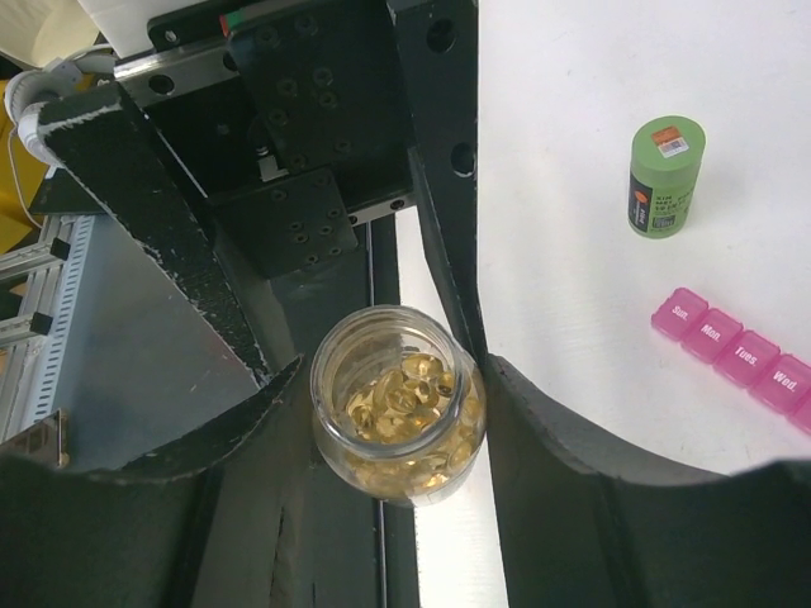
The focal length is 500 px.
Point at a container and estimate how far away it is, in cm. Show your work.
Pixel: (735, 356)
Edge pixels: (729, 377), (757, 334)
Size in the image = √((757 - 729)² + (377 - 334)²) = 51 px
True size ≈ 4.0 cm
Distance from the camera = focal length · true size / size in the image = 500 · 4.0 / 51 = 39.2 cm
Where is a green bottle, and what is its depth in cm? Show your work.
Pixel: (665, 177)
Edge pixels: (630, 169), (694, 183)
Size in the image = √((694 - 630)² + (183 - 169)²) = 66 px
True size ≈ 4.8 cm
Distance from the camera = focal length · true size / size in the image = 500 · 4.8 / 66 = 36.4 cm
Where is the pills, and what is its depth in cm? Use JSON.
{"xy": [403, 408], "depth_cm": 15.7}
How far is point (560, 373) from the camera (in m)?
0.433
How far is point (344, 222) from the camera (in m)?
0.184
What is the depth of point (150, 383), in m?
0.599
